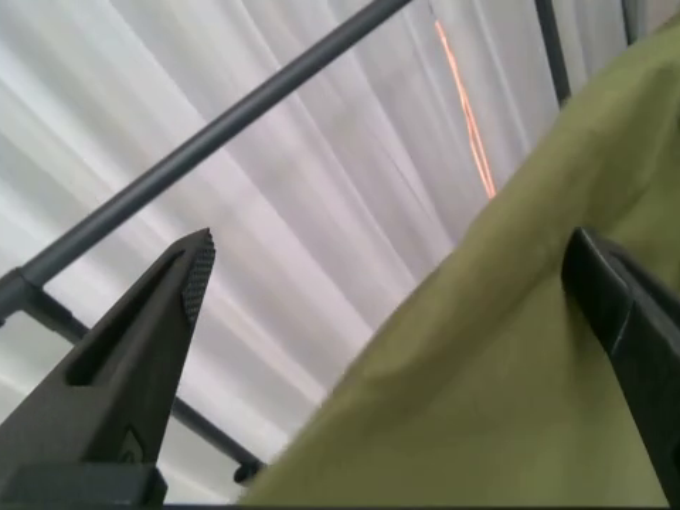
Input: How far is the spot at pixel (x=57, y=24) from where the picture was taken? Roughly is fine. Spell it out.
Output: Eight hundred sixty-nine millimetres.
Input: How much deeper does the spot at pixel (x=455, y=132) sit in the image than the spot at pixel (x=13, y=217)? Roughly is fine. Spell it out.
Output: Five hundred thirteen millimetres.
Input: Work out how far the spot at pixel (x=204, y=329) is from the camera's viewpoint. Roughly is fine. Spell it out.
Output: One thousand one hundred ninety-two millimetres.
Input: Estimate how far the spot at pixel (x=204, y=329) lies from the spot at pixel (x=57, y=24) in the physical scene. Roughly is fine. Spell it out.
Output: Seven hundred twenty-nine millimetres.
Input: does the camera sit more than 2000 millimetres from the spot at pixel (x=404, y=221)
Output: No.
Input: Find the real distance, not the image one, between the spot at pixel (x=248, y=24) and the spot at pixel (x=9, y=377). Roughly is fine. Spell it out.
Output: Nine hundred twenty-nine millimetres.
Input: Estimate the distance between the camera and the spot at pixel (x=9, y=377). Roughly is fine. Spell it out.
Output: Nine hundred sixty-nine millimetres.
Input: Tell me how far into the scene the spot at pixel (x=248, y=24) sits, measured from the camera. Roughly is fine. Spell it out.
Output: One thousand fifty-seven millimetres.
